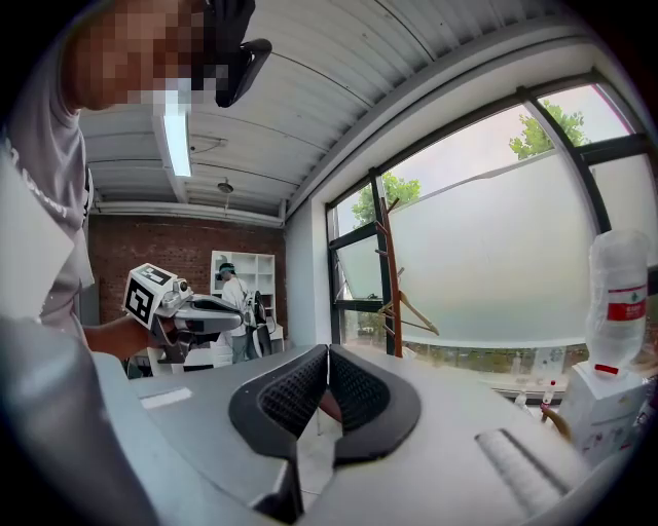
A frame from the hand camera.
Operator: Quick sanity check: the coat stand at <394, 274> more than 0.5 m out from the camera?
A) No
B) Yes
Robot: B
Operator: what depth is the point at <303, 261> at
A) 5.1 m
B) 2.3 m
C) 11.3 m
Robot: B
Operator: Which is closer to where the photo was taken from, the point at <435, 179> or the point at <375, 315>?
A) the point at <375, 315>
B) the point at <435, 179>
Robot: B
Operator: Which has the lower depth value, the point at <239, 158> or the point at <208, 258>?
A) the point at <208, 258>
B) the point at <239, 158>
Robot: B
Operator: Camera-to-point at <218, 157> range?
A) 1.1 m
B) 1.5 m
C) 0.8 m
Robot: B
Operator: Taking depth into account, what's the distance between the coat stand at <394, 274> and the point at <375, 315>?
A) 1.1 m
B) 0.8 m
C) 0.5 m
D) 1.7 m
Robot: A
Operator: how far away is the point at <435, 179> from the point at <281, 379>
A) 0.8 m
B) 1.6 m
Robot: B
